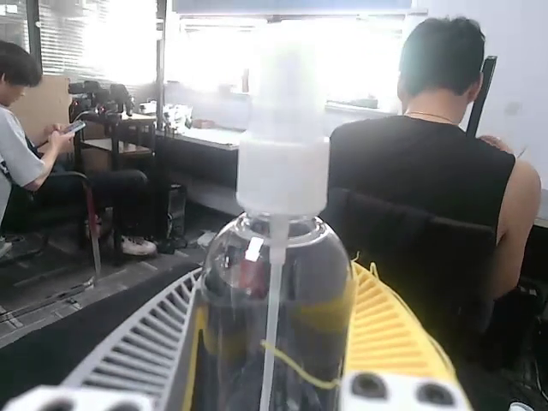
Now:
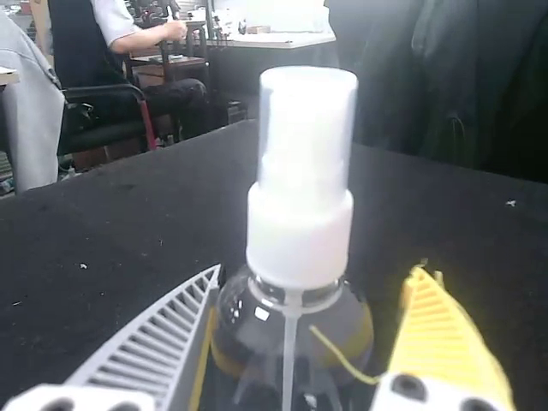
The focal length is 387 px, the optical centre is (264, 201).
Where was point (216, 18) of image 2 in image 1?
[166, 114]
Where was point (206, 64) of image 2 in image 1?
[153, 154]
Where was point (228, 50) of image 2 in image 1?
[174, 142]
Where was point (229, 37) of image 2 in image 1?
[176, 130]
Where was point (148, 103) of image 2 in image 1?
[93, 189]
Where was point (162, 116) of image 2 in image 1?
[105, 200]
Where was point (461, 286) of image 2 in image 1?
out of view
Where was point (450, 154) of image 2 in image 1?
hidden
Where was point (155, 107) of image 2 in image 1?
[99, 193]
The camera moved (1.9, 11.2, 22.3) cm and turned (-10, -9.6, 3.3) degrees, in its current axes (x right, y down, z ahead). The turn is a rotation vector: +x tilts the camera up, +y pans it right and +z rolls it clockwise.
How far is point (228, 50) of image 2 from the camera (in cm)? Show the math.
Match in image 1: (174, 142)
Lens distortion: small
Without the rotation = (174, 142) rotated by (10, 9.6, -3.3) degrees = (233, 76)
Disparity in y = 76 - 50 = 26 px
Pixels from centre = 76 - 201 = -125 px
Depth = (focal length * move down - pixels from centre * move ahead) / disparity = (387 * 11.2 - (-125) * 22.3) / 26 = (4334.4 - (-2787.5)) / 26 = 7121.9 / 26 = 273.9 cm
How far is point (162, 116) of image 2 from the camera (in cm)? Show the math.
Match in image 1: (105, 200)
Lens distortion: small
Without the rotation = (105, 200) rotated by (10, 9.6, -3.3) degrees = (173, 141)
Disparity in y = 141 - 116 = 25 px
Pixels from centre = 141 - 201 = -60 px
Depth = (focal length * move down - pixels from centre * move ahead) / disparity = (387 * 11.2 - (-60) * 22.3) / 25 = (4334.4 - (-1338)) / 25 = 5672.4 / 25 = 226.9 cm
